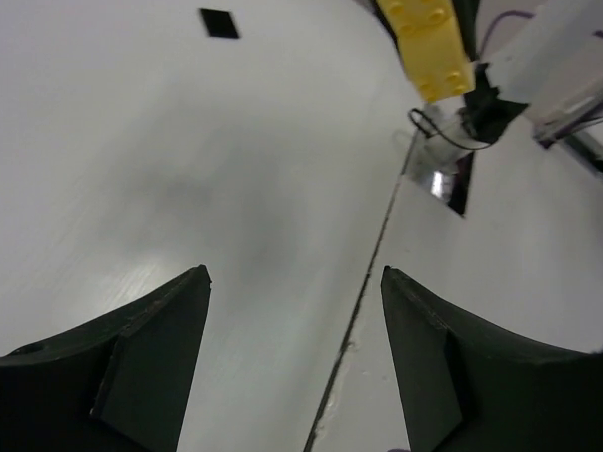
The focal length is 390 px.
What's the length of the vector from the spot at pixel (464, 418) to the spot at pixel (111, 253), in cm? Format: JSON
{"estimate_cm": 36.5}
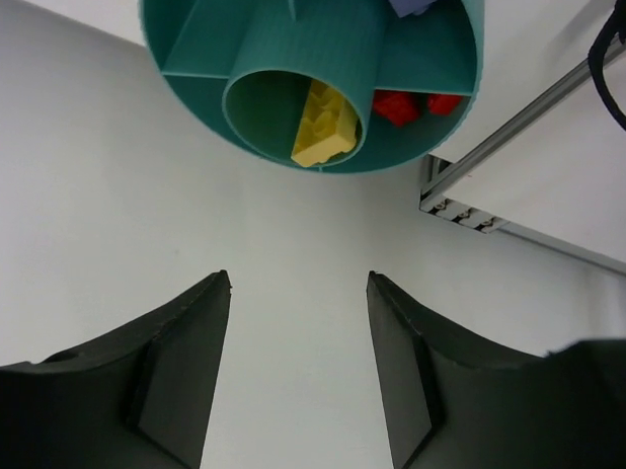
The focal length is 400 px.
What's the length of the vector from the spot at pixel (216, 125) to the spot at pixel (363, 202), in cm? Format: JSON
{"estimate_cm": 23.0}
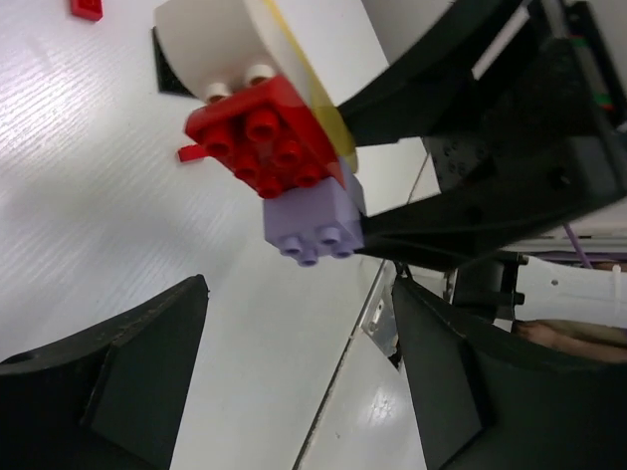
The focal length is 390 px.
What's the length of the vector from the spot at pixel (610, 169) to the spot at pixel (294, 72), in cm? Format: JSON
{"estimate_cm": 10.5}
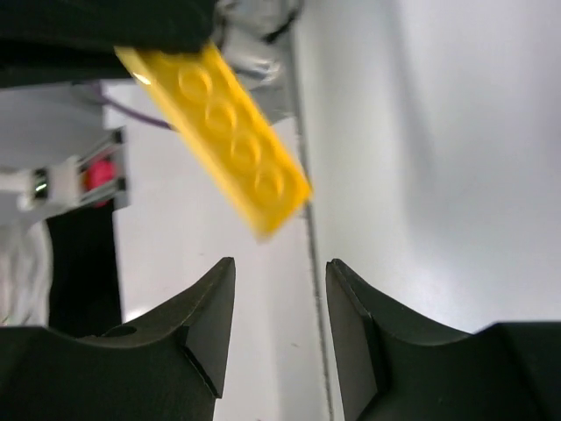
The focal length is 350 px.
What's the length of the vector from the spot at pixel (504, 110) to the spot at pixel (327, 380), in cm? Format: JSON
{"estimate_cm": 33.7}
